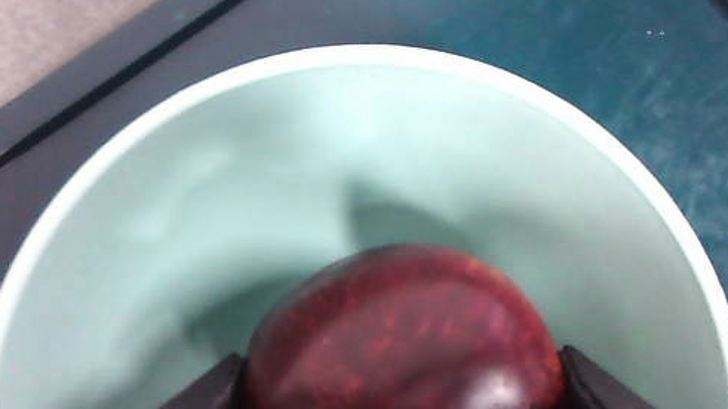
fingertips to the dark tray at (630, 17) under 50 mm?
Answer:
no
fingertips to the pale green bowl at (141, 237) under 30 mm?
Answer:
no
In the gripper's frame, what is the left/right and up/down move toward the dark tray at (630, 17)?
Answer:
right: 61 mm / up: 55 mm
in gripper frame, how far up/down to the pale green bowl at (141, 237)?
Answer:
up: 20 mm
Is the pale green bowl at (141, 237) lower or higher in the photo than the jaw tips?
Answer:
higher
